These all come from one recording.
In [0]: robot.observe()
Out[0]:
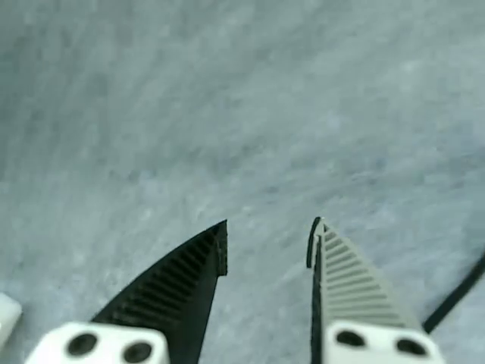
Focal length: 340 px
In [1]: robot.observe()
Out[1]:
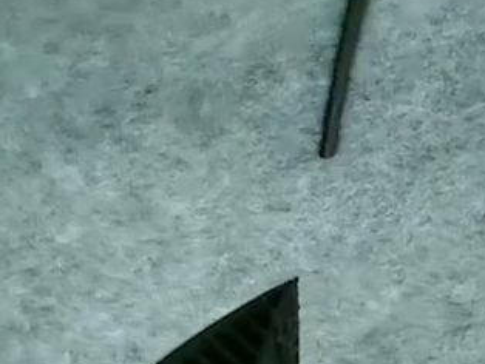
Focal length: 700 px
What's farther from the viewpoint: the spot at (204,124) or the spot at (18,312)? The spot at (18,312).
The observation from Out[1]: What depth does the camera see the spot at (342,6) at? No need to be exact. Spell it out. Fourteen centimetres.
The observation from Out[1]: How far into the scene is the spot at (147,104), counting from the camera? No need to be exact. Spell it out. Sixteen centimetres.
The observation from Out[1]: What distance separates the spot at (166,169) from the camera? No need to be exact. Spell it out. Sixteen centimetres.
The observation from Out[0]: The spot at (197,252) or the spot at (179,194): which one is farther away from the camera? The spot at (179,194).
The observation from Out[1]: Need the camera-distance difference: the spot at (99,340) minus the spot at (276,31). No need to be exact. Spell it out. Four centimetres.
